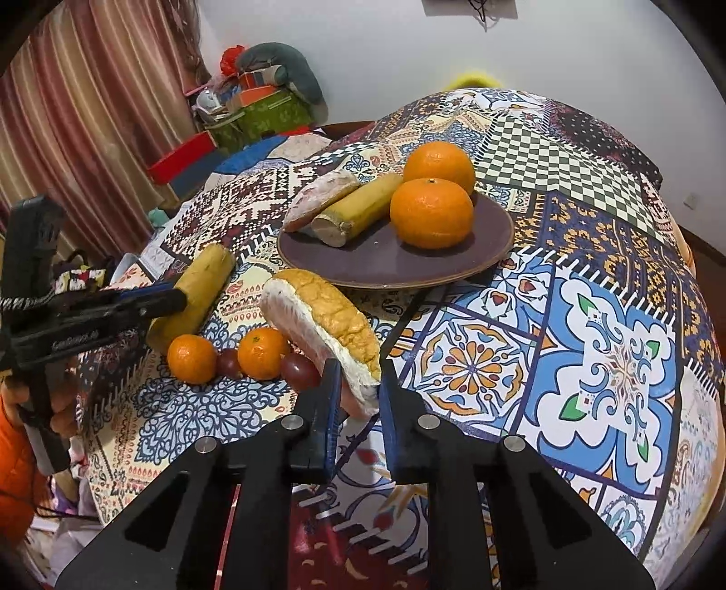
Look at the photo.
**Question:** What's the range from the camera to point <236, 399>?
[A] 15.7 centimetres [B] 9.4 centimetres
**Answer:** A

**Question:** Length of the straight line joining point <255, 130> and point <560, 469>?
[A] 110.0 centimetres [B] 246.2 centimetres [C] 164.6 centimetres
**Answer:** C

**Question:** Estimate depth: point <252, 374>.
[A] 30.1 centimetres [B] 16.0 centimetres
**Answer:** B

